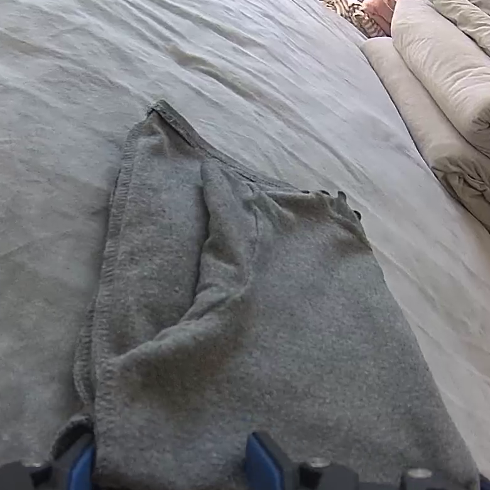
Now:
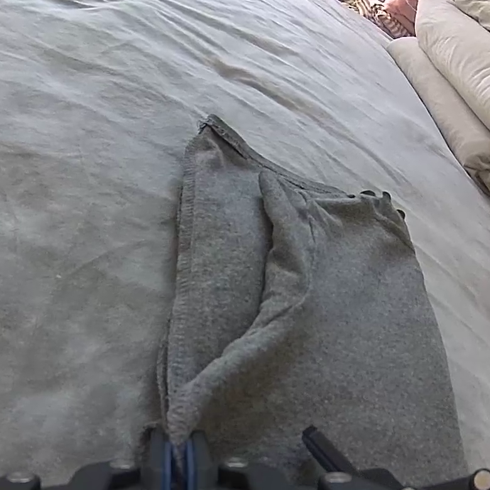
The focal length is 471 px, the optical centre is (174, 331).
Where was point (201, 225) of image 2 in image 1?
[133, 210]
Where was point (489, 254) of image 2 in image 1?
[452, 257]
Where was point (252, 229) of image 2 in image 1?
[188, 218]
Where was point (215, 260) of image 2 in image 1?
[142, 254]
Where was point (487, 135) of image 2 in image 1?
[457, 138]
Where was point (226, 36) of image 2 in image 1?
[189, 25]
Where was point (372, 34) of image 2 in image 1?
[347, 32]
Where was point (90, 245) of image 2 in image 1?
[10, 235]
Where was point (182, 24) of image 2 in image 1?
[143, 11]
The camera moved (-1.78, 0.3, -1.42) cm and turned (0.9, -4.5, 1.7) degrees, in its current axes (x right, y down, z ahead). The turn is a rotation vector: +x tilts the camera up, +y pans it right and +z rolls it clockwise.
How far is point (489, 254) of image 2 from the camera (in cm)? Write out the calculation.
In image 1: (452, 257)
Lens distortion: too large to triangulate
Depth ≈ 49.7 cm
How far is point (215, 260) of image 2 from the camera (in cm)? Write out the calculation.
In image 1: (142, 254)
Lens distortion: small
Corrected for the turn = (142, 254) rotated by (-0.9, 4.5, -1.7) degrees = (177, 262)
Disparity in x = 177 − 215 = -38 px
Pixels from centre = 177 − 174 = 3 px
Depth = (focal length × move right − pixels from centre × move ahead) / disparity = (471 × (-1.78) − 3 × (-1.42)) / (-38) = (-838.38 − (-4.26)) / (-38) = -834.12 / (-38) = 22.0 cm
